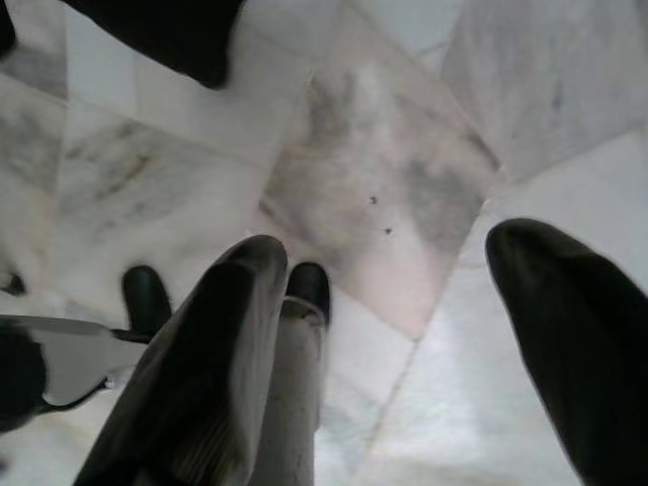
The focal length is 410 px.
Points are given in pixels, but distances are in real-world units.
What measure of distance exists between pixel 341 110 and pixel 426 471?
1.855 ft

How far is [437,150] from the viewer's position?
595 mm

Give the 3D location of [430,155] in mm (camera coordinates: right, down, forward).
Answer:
(152, -126, 596)

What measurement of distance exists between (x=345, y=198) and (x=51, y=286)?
501mm

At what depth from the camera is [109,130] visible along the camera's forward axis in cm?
63.3

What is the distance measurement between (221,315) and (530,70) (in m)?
0.66

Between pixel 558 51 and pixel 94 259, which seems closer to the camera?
pixel 558 51

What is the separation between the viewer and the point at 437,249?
60.3 cm

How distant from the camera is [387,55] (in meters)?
0.59

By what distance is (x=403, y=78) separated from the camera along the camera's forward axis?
1.947 ft

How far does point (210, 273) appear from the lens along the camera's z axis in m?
0.07

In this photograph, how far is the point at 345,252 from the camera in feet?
2.01

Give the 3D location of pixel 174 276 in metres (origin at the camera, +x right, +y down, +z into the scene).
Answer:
(-0.240, 0.056, 0.641)

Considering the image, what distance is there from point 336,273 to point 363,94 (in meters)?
0.27

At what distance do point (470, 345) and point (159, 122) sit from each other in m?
0.58

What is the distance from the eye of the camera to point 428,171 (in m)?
0.60

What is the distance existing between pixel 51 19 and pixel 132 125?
0.21 meters

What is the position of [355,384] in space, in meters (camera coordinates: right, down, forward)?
(0.044, 0.219, 0.625)

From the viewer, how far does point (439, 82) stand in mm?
590
